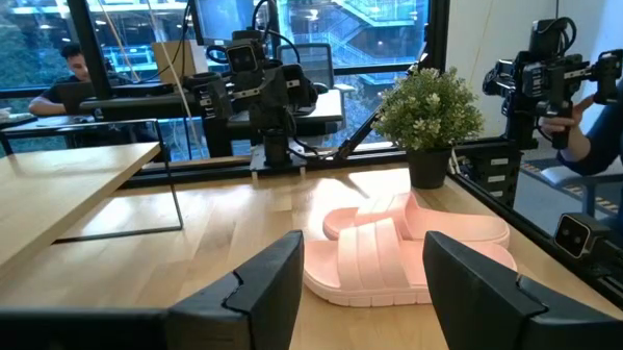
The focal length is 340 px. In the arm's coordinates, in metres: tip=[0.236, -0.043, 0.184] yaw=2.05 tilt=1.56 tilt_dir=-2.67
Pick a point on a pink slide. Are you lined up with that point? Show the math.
Pink slide: pixel (364, 268)
Going straight down, the gripper lands: below the picture
Gap right in the picture ~ 0.015 m
Gap up in the picture ~ 0.217 m
Picture right, in the arm's axes = (cos(yaw), sin(yaw)) = (cos(2.05), sin(2.05)) = (-0.461, 0.887)
Picture up, in the arm's axes = (-sin(yaw), cos(yaw)) = (-0.887, -0.461)
Move = gap right * picture right + gap up * picture up = 0.015 * (-0.461, 0.887) + 0.217 * (-0.887, -0.461) = (-0.199, -0.087) m
New position = tip + move = (0.236, -0.043) + (-0.199, -0.087) = (0.037, -0.130) m
Distance to move = sqrt((-0.199)**2 + (-0.087)**2) = 0.217 m
Lined up (within 0.02 m)? 0.217 >= 0.02, so no
